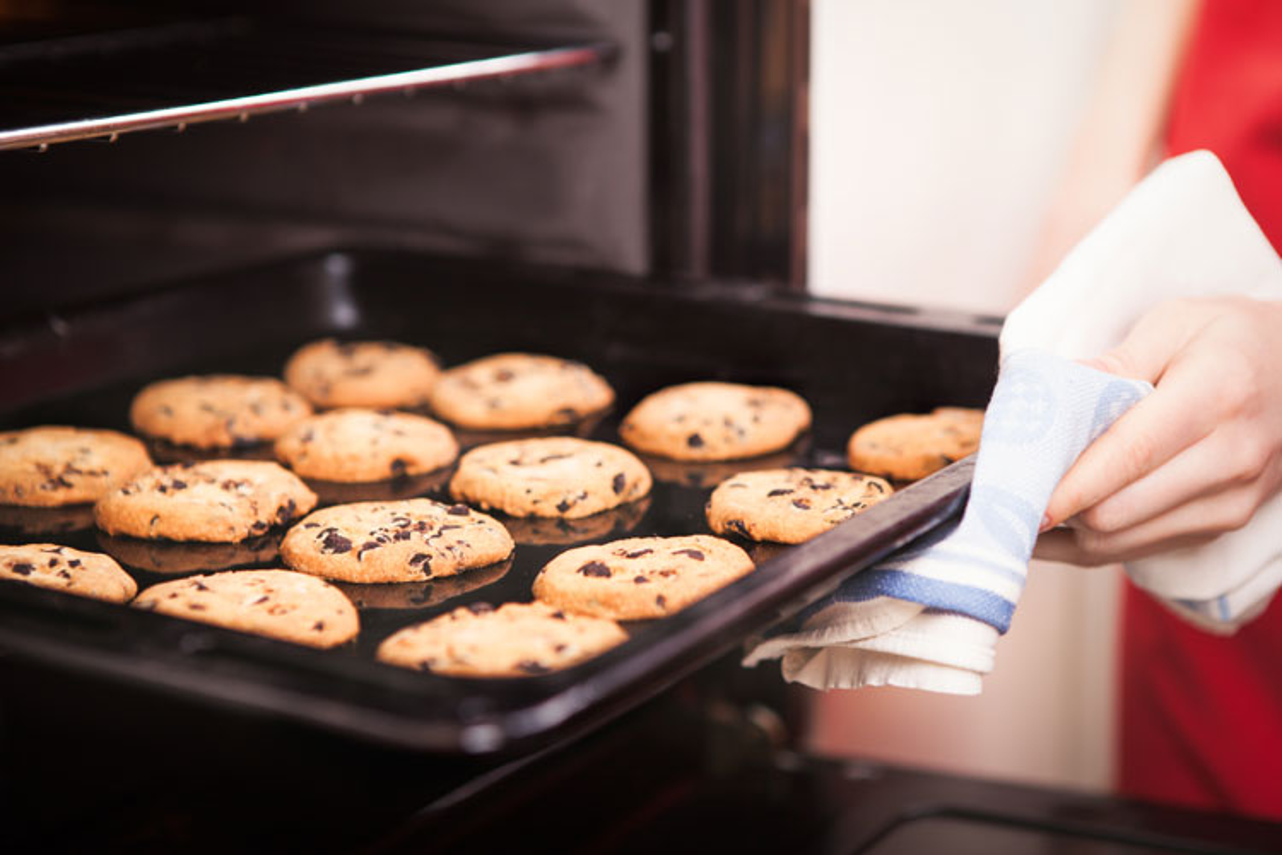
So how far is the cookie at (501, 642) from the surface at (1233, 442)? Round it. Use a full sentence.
The segment joining the cookie at (501, 642) and the surface at (1233, 442) has a length of 27 cm.
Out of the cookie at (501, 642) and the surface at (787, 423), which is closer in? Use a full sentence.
Between the cookie at (501, 642) and the surface at (787, 423), the one more in the foreground is the cookie at (501, 642).
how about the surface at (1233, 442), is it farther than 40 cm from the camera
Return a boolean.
true
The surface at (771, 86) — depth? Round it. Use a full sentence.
From the look of it, the surface at (771, 86) is 96 cm from the camera.
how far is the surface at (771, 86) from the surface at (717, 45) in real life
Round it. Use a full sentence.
The surface at (771, 86) lies at a distance from the surface at (717, 45) of about 3 cm.
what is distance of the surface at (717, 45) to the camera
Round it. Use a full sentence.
The camera sees the surface at (717, 45) at a depth of 97 cm.
